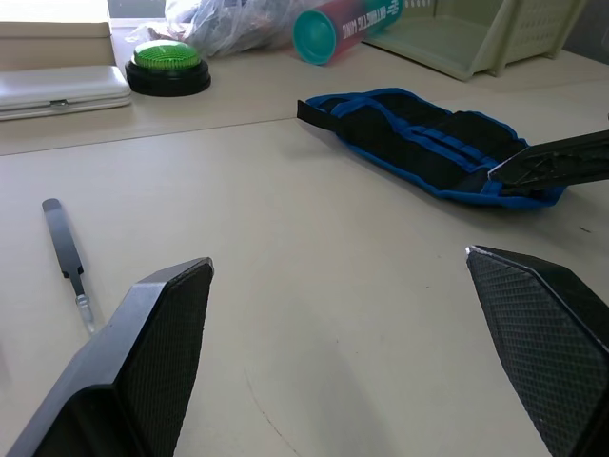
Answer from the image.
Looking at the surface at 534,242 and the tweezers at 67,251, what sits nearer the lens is the tweezers at 67,251.
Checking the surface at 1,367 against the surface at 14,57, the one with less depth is the surface at 1,367.
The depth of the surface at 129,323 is 64 millimeters.
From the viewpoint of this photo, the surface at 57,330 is 164 millimeters away.
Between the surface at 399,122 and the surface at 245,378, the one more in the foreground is the surface at 245,378.
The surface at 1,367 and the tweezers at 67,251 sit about 64 millimeters from each other.
